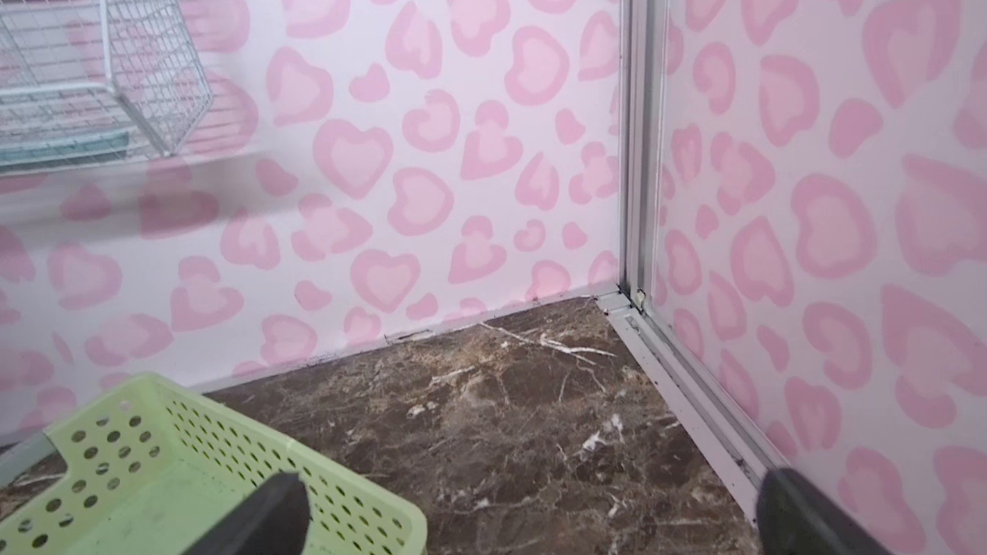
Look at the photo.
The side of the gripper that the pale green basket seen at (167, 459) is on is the left.
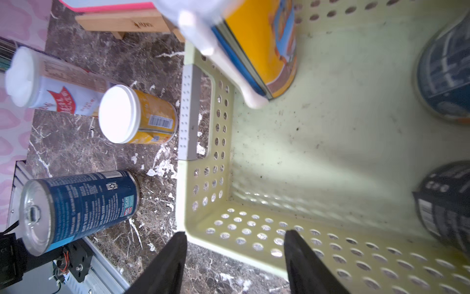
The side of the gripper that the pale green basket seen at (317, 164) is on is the right.
